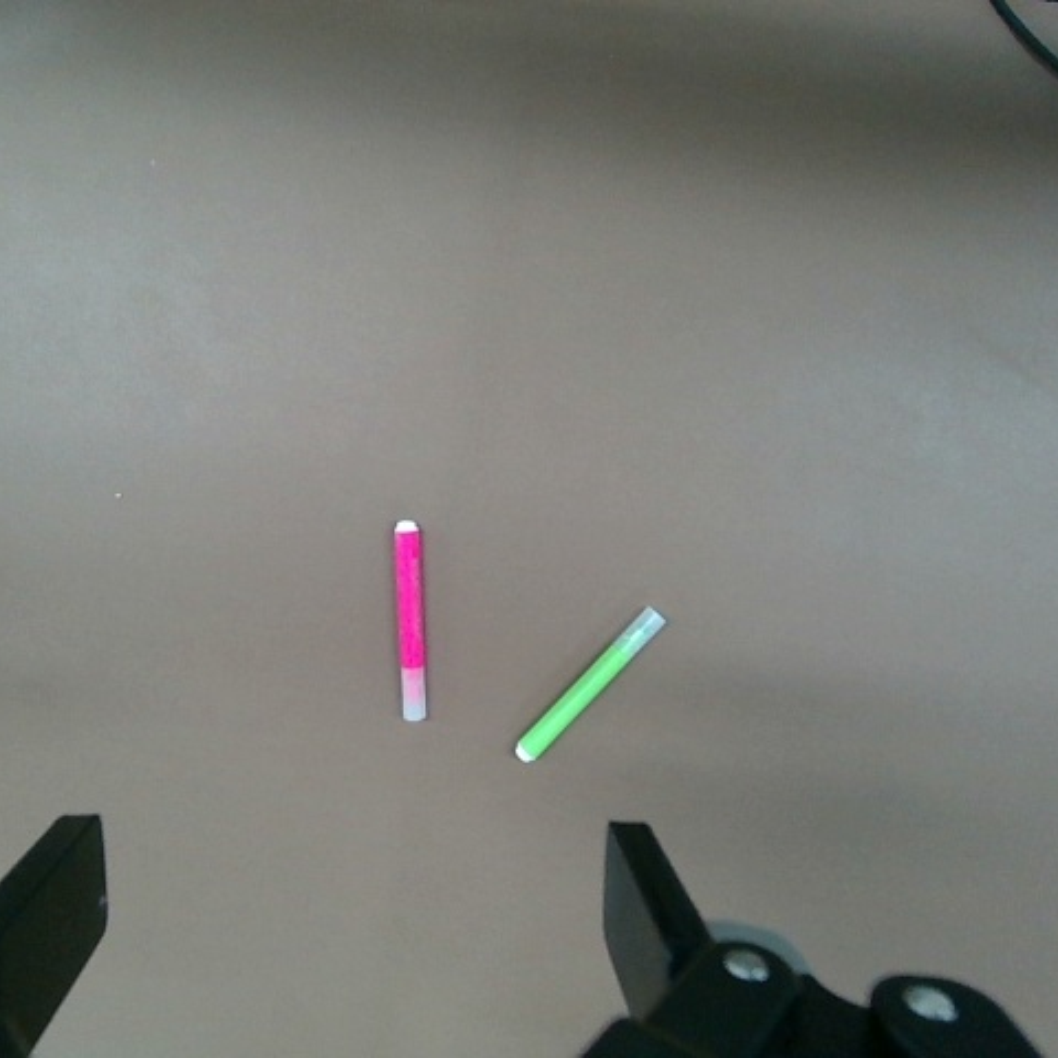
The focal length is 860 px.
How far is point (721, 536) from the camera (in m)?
0.558
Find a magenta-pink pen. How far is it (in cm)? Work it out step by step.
Position in the image: (406, 534)
Opposite edges: (407, 521), (413, 721)
Apparent span = sqrt((413 - 407)^2 + (721 - 521)^2) = 200 px
Actual span ≈ 13.5 cm
Depth = focal length * actual span / apparent span = 860 * 13.5 / 200 = 58.0 cm
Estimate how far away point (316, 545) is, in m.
0.574
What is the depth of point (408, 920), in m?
0.592
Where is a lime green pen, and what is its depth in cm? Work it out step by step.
Position in the image: (607, 666)
Opposite edges: (521, 756), (657, 615)
Apparent span = sqrt((657 - 521)^2 + (756 - 615)^2) = 196 px
Actual span ≈ 13.0 cm
Depth = focal length * actual span / apparent span = 860 * 13.0 / 196 = 57.0 cm
